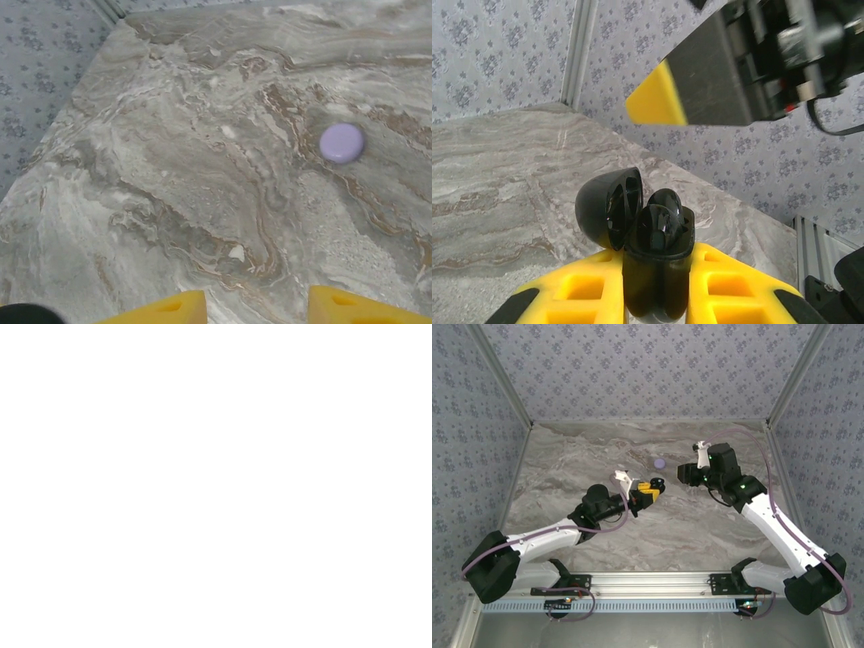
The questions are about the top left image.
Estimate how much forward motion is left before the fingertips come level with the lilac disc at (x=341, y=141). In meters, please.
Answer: Roughly 0.277 m.
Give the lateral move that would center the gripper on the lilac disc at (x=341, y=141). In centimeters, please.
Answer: I'd say 9.9 cm to the right.
